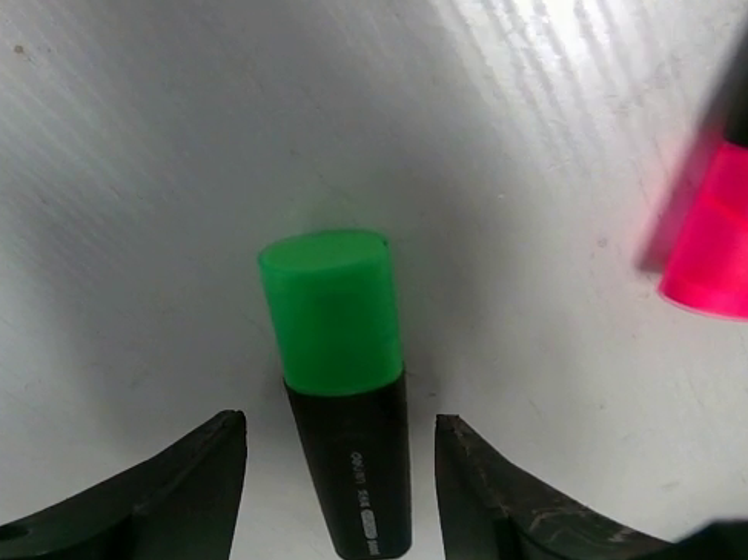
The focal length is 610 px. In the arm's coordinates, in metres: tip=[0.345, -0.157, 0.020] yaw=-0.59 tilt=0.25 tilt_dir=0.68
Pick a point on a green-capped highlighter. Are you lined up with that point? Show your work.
Green-capped highlighter: pixel (338, 390)
Where the gripper would land: (336, 426)
Error right in the image ≈ 0.001 m
Error up in the image ≈ 0.019 m
Image right, in the arm's axes = (cos(yaw), sin(yaw)) = (cos(-0.59), sin(-0.59)) = (0.831, -0.556)
Image up, in the arm's axes = (-sin(yaw), cos(yaw)) = (0.556, 0.831)
Move = error right × image right + error up × image up = 0.001 × (0.831, -0.556) + 0.019 × (0.556, 0.831) = (0.011, 0.015) m
Goal = tip + move = (0.345, -0.157) + (0.011, 0.015) = (0.356, -0.142) m
Length of the move = √(0.011² + 0.015²) = 0.019 m
Lined up (within 0.02 m)? 0.019 < 0.02, so yes
